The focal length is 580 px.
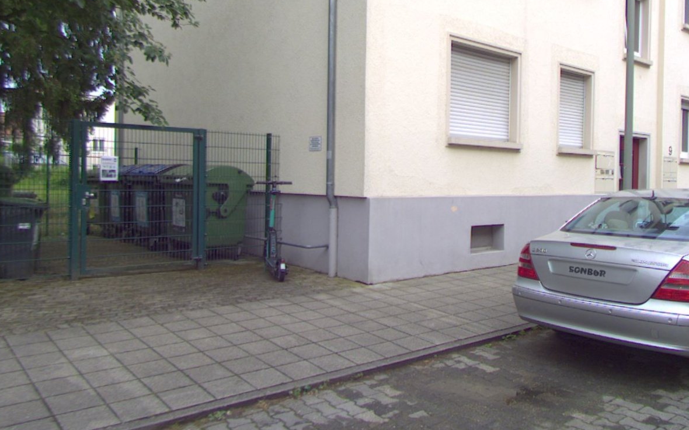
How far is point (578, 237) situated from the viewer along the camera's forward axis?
15.6ft

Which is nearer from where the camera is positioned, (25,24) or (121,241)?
(25,24)

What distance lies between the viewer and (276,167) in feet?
29.8

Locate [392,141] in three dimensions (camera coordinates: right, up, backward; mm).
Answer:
(642, 941, -7653)

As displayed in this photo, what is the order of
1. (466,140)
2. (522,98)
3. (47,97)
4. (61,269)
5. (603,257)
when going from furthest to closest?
(47,97) → (522,98) → (466,140) → (61,269) → (603,257)

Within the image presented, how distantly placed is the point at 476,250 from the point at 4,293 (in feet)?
20.3

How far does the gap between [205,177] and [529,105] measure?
5.36 m

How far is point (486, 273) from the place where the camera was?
833 centimetres

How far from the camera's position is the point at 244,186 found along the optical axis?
353 inches

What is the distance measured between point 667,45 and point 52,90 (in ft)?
49.5

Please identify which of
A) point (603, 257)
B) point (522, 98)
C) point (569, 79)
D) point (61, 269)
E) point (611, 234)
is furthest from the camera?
point (569, 79)

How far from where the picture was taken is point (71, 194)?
23.3ft

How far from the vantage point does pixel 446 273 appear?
26.9 feet

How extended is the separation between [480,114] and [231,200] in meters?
4.05

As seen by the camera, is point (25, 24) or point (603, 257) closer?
point (603, 257)

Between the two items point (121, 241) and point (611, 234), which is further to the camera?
point (121, 241)

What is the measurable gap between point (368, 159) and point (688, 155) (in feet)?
32.7

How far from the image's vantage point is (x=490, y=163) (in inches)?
352

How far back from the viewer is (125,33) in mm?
6038

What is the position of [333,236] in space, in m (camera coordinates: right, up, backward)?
(-0.14, -0.28, -7.84)

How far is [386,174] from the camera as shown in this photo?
7.59 meters

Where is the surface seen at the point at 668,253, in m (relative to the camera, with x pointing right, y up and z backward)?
(2.36, -0.27, -4.16)

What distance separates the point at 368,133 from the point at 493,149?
2572 mm
